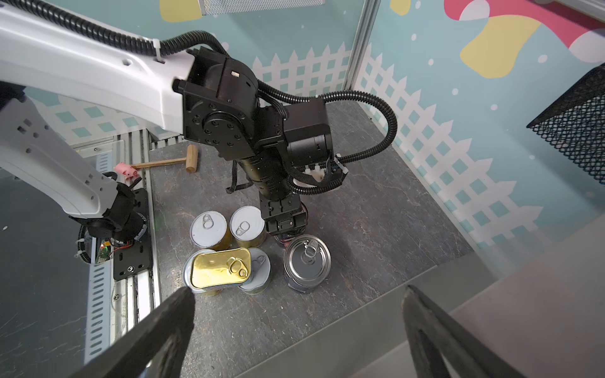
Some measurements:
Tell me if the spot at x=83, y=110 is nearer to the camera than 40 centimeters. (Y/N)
N
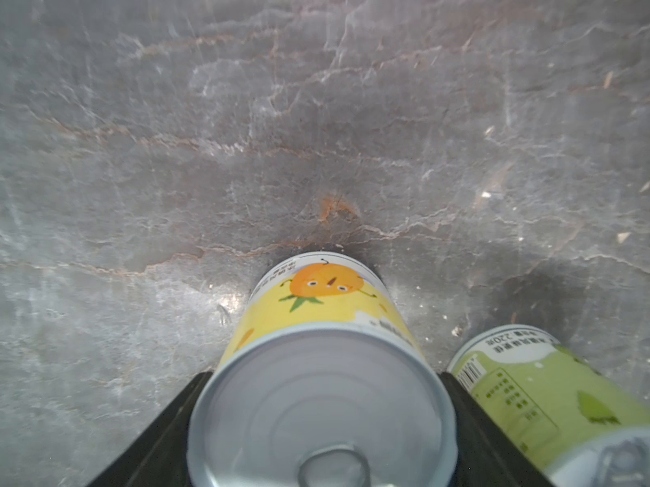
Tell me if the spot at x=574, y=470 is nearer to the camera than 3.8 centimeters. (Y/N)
N
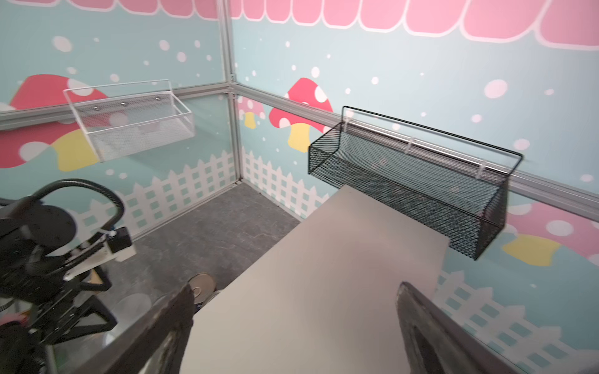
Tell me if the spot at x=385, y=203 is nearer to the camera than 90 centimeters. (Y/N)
Y
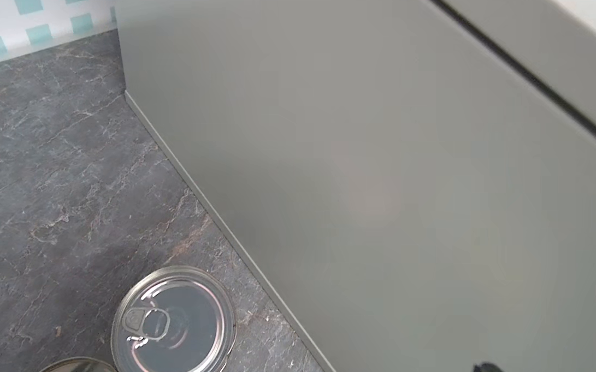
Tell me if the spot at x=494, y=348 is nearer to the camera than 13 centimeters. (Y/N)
N
